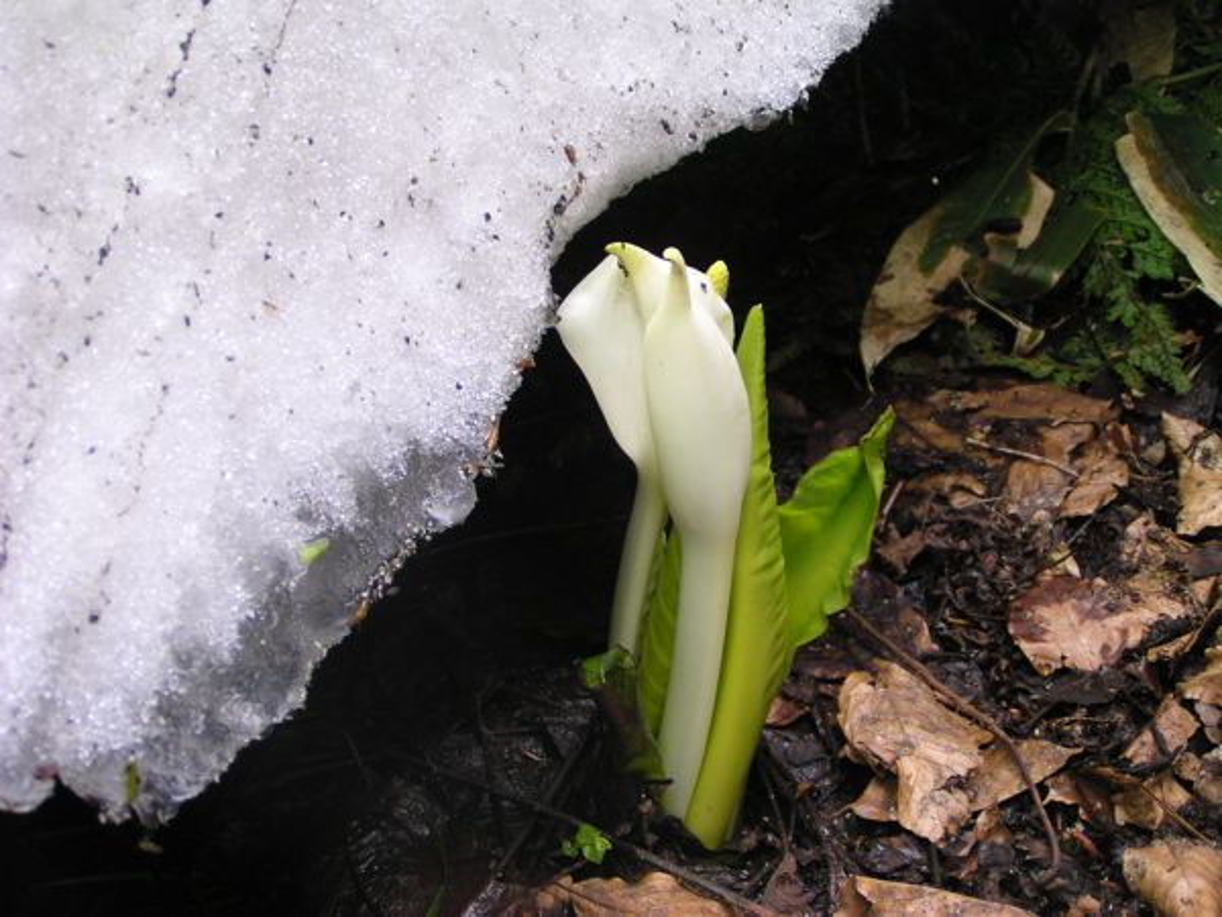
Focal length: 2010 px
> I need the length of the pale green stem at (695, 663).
0.095 metres.
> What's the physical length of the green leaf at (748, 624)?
0.181 metres.
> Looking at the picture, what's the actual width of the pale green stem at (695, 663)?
0.016 metres.
